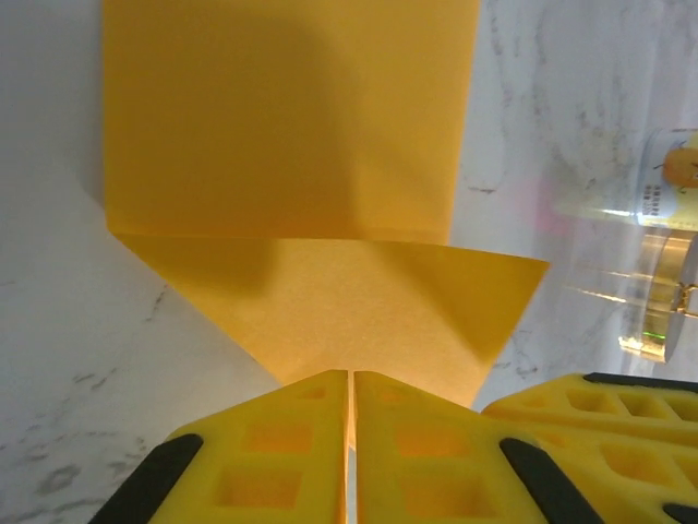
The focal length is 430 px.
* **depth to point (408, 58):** 0.11 m.
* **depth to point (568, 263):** 0.23 m.
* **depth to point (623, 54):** 0.23 m.
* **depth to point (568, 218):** 0.22 m.
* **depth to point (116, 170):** 0.07 m.
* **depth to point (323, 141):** 0.10 m.
